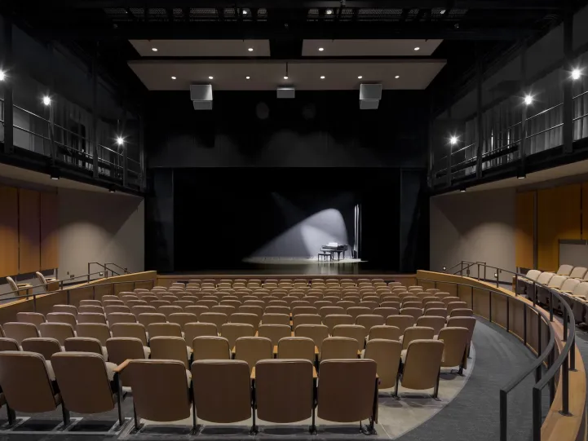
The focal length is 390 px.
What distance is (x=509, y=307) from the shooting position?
7.88 m

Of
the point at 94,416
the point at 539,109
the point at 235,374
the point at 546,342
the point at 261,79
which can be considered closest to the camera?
the point at 235,374

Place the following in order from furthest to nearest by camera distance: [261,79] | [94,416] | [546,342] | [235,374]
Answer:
[261,79]
[546,342]
[94,416]
[235,374]

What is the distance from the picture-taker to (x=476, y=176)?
38.9 ft

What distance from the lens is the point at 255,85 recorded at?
15.1m

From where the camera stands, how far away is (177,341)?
4.33 metres

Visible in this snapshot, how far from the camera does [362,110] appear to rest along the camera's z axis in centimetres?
1563

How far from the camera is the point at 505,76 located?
1267cm

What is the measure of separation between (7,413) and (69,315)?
2213 mm

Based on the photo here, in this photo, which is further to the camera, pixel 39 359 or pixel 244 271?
pixel 244 271

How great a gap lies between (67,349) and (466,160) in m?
12.5

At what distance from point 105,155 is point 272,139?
20.5ft

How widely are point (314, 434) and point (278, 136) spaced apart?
13.2 metres

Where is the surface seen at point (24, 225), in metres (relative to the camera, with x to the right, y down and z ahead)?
(-8.18, 0.15, 12.04)

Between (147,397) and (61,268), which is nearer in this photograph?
(147,397)

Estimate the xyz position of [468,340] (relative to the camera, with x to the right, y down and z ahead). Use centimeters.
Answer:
(245, 168, 545)

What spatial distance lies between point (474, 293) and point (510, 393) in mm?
6009

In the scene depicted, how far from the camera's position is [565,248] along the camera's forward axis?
11566 mm

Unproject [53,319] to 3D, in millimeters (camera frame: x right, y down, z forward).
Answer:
(-3569, 1478, 5873)

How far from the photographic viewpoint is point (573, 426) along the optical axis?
2583mm

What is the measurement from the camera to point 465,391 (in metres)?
4.67

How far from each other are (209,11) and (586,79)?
32.8ft

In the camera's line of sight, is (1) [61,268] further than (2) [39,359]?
Yes
